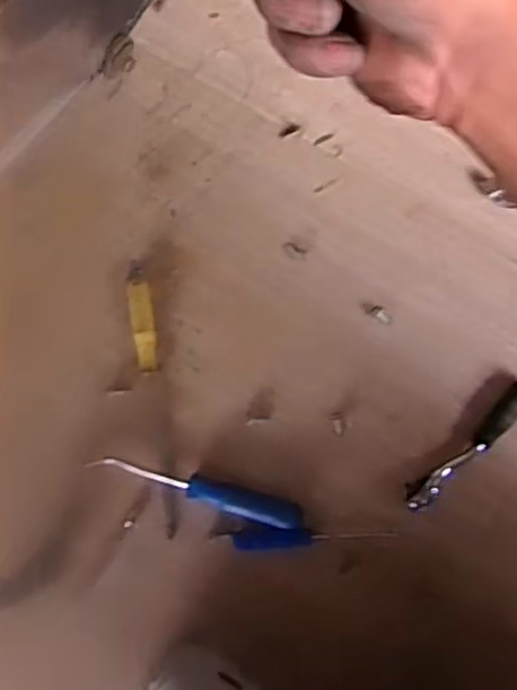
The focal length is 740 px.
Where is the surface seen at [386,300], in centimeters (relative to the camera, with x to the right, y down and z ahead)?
(11.7, -4.1, 67.6)

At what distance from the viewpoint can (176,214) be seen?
2.290 feet

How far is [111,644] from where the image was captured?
61.6cm

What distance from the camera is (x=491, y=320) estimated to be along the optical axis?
0.670 m

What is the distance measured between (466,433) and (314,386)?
0.453 ft

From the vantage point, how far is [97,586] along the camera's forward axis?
625mm

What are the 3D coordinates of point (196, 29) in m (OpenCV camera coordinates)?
(-0.061, -0.312, 0.709)

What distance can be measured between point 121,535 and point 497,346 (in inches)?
14.45

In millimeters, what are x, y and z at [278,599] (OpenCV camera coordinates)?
(16, 207, 633)

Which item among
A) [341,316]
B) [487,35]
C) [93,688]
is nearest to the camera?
[487,35]

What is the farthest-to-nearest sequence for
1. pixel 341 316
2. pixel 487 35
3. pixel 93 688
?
1. pixel 341 316
2. pixel 93 688
3. pixel 487 35

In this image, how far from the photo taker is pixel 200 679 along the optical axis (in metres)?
0.595

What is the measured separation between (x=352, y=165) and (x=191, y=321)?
21.3 centimetres

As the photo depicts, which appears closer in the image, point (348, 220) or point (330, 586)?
point (330, 586)

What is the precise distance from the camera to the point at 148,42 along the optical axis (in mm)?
713

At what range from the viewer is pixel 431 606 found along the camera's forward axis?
24.55 inches

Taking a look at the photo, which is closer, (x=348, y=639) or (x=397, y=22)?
(x=397, y=22)

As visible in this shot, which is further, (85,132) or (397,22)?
(85,132)

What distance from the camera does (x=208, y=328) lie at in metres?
0.676

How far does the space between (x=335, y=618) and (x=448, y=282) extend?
30.6 cm

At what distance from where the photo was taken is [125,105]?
71.4 centimetres

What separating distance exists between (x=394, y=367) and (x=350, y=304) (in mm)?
69
